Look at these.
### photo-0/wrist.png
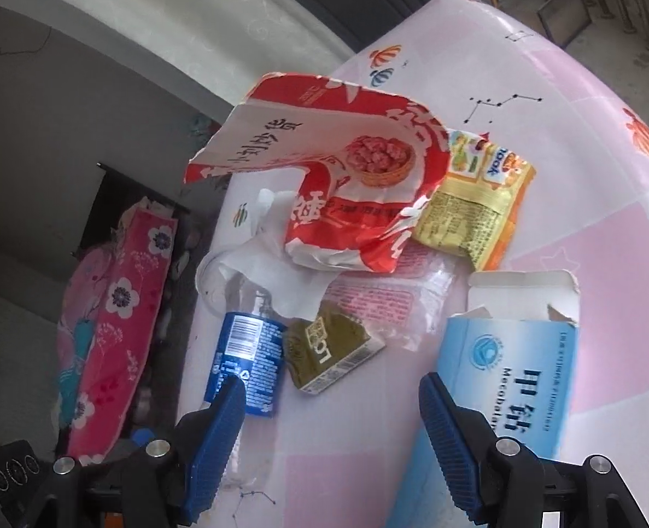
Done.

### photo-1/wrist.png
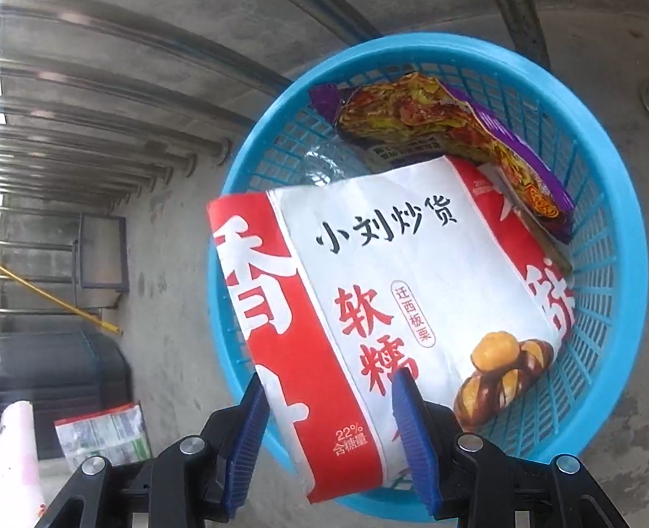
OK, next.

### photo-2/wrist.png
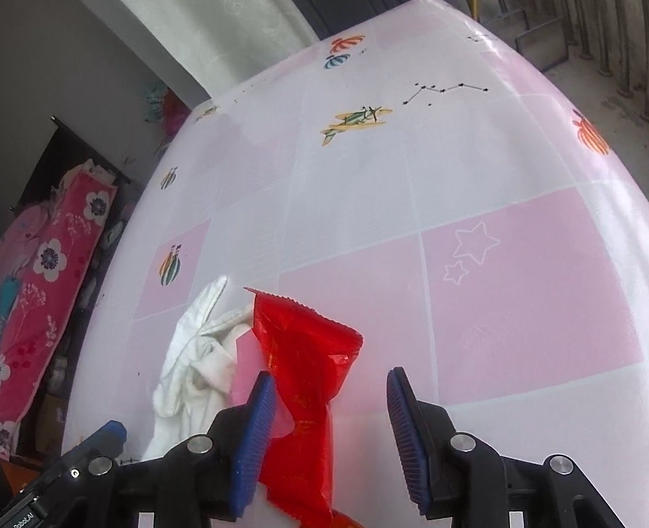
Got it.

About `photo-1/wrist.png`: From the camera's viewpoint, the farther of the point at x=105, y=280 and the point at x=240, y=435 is the point at x=105, y=280.
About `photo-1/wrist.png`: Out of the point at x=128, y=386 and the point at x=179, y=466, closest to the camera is the point at x=179, y=466.
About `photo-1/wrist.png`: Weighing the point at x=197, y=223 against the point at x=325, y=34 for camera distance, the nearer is the point at x=325, y=34.
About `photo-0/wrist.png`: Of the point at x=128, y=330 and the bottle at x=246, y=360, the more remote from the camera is the point at x=128, y=330.
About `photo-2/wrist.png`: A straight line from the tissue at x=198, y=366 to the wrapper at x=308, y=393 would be 6.9 cm long.
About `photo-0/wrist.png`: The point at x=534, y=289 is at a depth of 14.8 cm.
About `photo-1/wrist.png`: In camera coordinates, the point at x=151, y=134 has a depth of 54.9 cm.
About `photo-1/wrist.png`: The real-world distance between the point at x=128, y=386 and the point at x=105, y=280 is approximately 38.6 cm.
